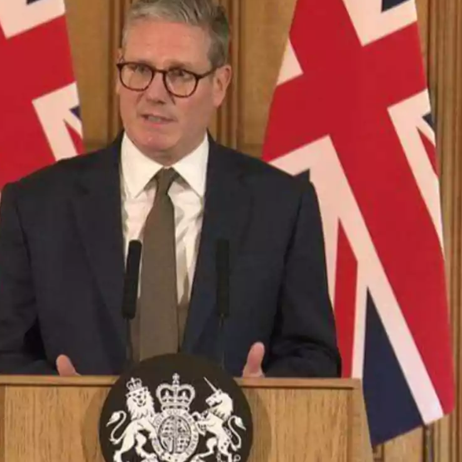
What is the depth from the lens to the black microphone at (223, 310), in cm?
626.0
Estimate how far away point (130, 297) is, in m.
6.258
